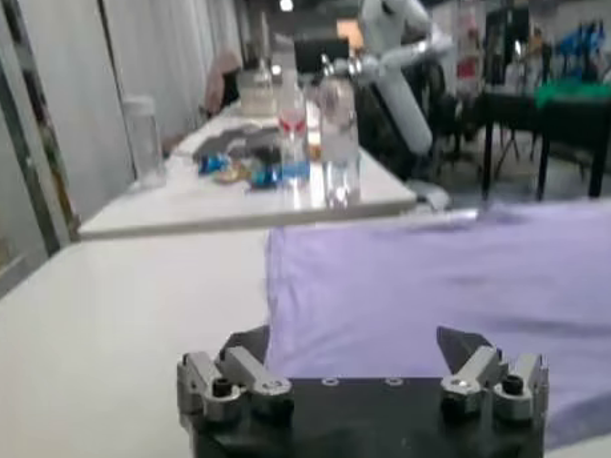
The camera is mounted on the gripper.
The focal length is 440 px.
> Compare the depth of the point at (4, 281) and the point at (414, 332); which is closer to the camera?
The point at (414, 332)
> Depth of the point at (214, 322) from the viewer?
381 millimeters
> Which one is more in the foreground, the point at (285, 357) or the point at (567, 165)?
The point at (285, 357)
